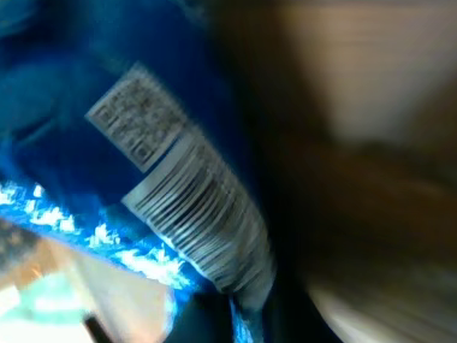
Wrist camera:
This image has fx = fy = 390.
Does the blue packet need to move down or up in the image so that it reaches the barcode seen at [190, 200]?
Down
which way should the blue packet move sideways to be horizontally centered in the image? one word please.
Right
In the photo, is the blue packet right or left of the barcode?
Left
